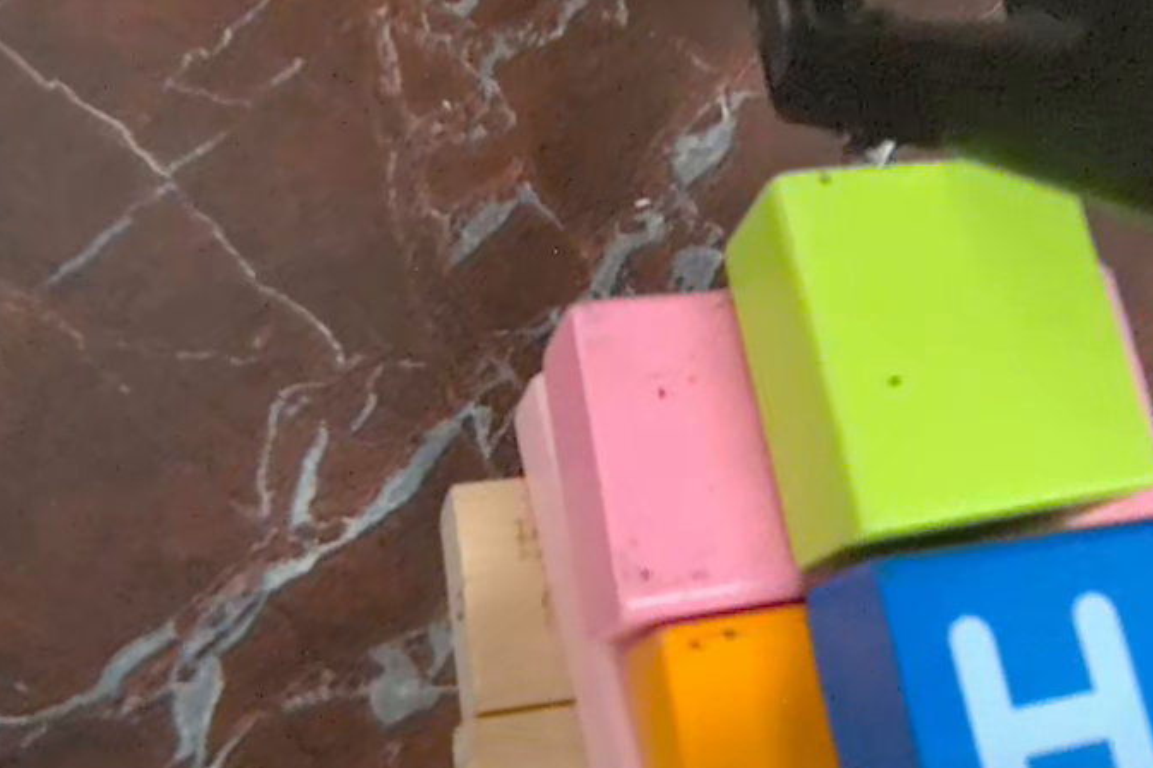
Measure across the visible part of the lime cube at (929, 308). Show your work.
True size ≈ 3.1 cm
Opposite edges: (896, 165), (981, 529)
Size in the image = sqrt((981 - 896)^2 + (529 - 165)^2) = 374 px
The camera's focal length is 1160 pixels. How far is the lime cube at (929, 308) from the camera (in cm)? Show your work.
Distance = focal length * true size / size in the image = 1160 * 3.1 / 374 = 9.6 cm
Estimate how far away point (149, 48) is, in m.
0.154
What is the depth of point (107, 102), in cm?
15.0
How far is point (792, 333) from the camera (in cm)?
9.9
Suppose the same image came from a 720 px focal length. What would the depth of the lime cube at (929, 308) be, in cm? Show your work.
Distance = focal length * true size / size in the image = 720 * 3.1 / 374 = 6.0 cm
